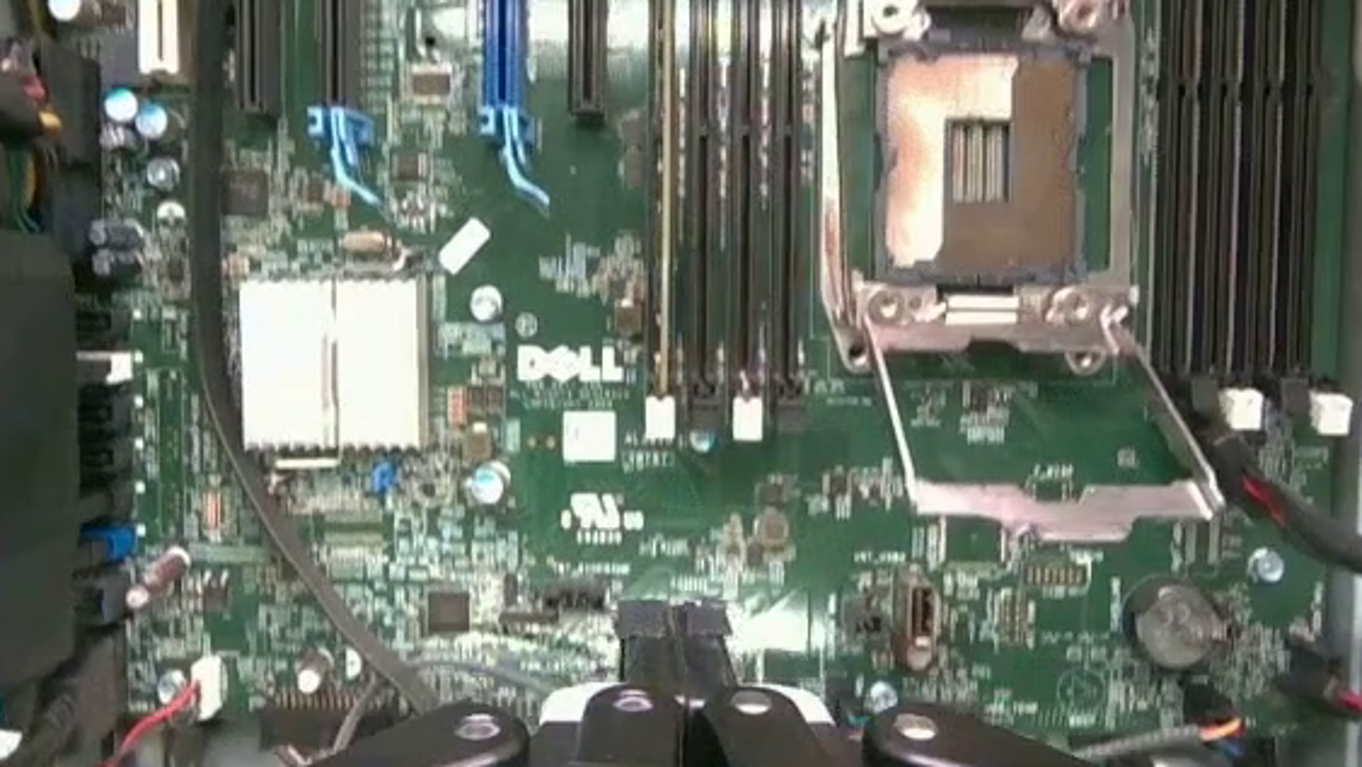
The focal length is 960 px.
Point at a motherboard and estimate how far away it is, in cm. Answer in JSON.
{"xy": [731, 226], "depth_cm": 23.4}
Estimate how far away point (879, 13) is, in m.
0.229
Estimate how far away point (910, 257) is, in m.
0.233
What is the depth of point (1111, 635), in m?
0.240
